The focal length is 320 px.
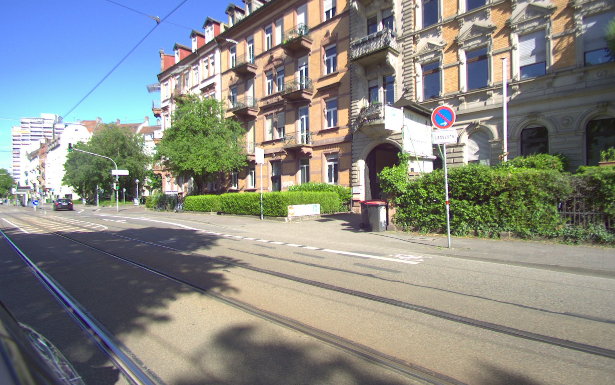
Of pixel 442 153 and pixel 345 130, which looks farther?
pixel 345 130

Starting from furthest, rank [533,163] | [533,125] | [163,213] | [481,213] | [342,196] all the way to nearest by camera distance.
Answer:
1. [163,213]
2. [342,196]
3. [533,125]
4. [533,163]
5. [481,213]

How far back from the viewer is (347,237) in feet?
37.5

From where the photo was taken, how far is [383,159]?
73.1 ft

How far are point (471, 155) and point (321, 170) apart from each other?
9335 mm

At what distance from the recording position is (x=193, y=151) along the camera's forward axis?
22300mm

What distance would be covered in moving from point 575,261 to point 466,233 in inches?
129

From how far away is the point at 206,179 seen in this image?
2605 cm

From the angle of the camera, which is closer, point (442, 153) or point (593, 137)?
point (593, 137)

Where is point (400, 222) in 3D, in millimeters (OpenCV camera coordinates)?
(3487, 1083, 11349)

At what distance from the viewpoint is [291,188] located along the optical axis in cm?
2221

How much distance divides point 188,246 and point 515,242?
9495 mm

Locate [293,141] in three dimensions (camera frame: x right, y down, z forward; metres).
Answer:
(-0.65, -3.56, 23.64)

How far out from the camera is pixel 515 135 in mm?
14011

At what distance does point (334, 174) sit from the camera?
21.4m

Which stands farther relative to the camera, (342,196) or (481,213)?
(342,196)

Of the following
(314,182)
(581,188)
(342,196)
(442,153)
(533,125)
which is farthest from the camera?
(314,182)

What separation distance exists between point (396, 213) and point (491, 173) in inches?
127

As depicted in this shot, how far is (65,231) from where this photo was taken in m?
16.1

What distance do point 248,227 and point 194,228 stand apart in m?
2.88

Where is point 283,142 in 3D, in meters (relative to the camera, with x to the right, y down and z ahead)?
(-1.49, -3.60, 24.41)

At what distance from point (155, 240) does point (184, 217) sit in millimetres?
12538

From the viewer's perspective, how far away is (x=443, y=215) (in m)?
10.3
